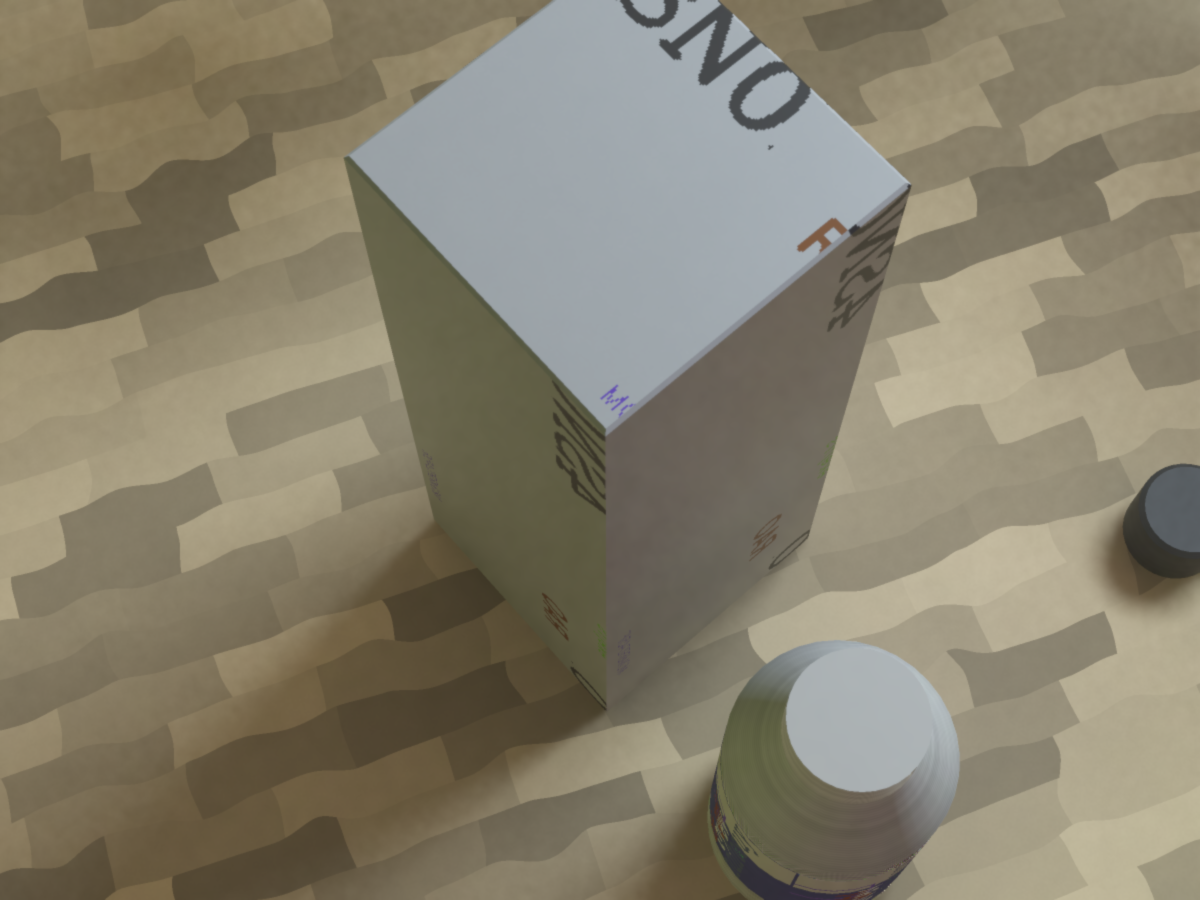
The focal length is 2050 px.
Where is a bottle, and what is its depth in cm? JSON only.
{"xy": [830, 774], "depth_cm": 41.6}
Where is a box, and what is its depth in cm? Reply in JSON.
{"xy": [625, 314], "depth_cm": 35.3}
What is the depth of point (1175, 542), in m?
0.530
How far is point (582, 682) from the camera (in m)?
0.534
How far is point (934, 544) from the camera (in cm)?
55.1
